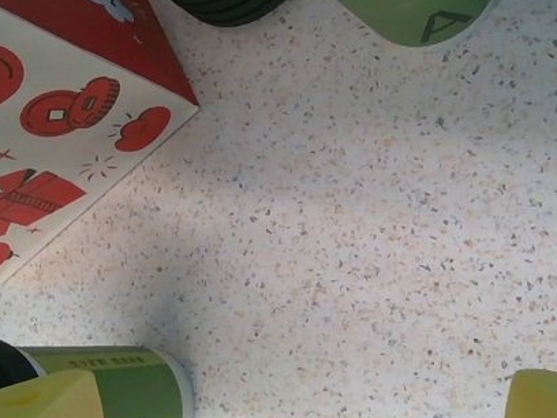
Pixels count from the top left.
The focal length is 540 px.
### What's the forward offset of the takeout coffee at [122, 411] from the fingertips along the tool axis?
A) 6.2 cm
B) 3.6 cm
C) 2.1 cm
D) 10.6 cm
D) 10.6 cm

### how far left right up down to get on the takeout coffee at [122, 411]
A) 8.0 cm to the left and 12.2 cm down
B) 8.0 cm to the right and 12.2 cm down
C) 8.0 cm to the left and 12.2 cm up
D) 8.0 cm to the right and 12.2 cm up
A) 8.0 cm to the left and 12.2 cm down

